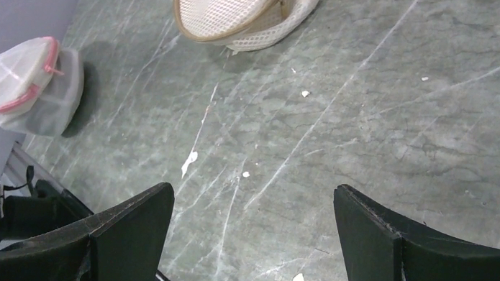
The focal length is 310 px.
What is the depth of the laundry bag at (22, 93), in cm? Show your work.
True size ≈ 15.4 cm
Endpoints: (3, 128), (53, 38)
Apparent size = √((53 - 3)² + (128 - 38)²) = 103 px
Distance = focal length × true size / apparent size = 310 × 15.4 / 103 = 46.3 cm
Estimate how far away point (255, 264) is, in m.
0.273
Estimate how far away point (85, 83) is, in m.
0.546
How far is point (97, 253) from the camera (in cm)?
8.3
